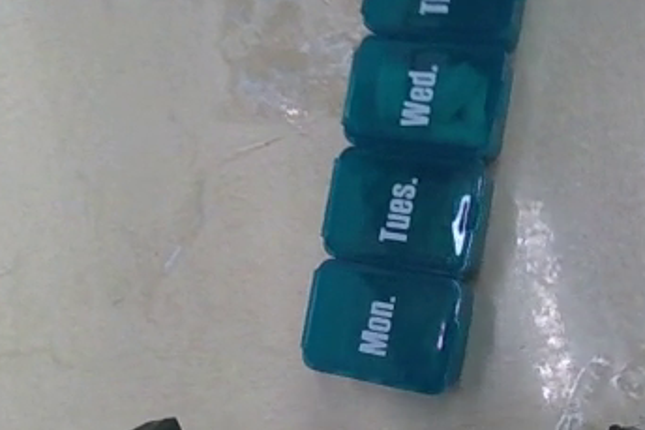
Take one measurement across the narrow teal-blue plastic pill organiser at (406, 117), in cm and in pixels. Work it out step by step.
Actual size ≈ 4.0 cm
Endpoints: (345, 107), (502, 135)
Size in the image = √((502 - 345)² + (135 - 107)²) = 159 px
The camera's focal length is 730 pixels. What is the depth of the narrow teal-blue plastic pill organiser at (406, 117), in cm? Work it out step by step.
Depth = focal length · actual size / size in the image = 730 · 4.0 / 159 = 18.4 cm
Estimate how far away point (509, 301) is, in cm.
19.3
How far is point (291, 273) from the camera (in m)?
0.211
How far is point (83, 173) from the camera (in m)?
0.235
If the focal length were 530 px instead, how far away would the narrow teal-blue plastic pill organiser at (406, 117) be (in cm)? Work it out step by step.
Depth = focal length · actual size / size in the image = 530 · 4.0 / 159 = 13.3 cm
